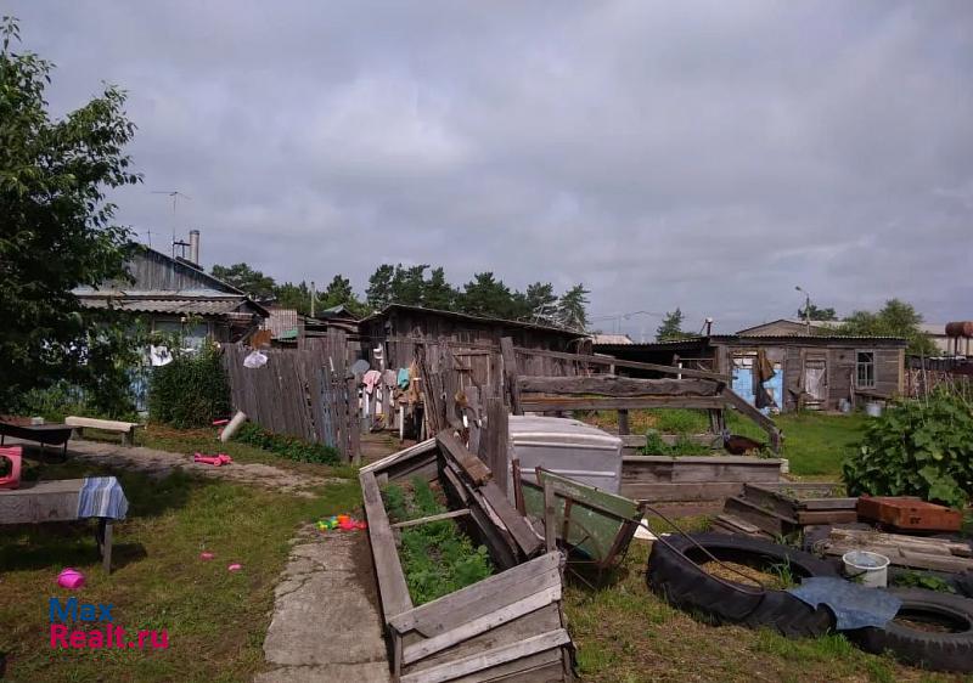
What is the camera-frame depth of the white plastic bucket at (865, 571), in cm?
509.4
